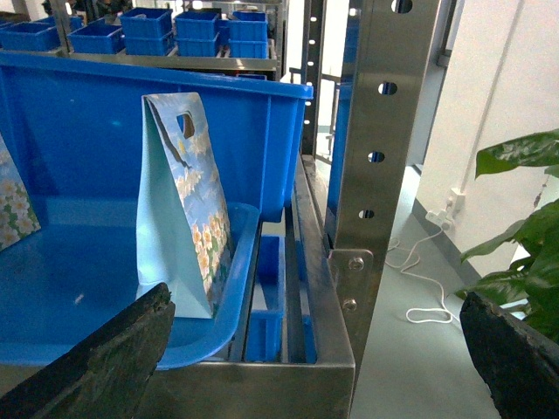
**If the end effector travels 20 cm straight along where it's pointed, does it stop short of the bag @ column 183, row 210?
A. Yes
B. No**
B

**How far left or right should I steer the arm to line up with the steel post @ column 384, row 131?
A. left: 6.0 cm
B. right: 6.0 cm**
B

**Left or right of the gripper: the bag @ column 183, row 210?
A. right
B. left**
B

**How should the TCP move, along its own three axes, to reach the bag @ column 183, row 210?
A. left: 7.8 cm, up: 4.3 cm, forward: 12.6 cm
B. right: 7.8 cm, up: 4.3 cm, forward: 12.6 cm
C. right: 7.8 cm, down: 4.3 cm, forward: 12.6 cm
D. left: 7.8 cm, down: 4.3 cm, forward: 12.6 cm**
D

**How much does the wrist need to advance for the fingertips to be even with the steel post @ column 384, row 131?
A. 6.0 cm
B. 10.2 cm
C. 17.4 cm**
C

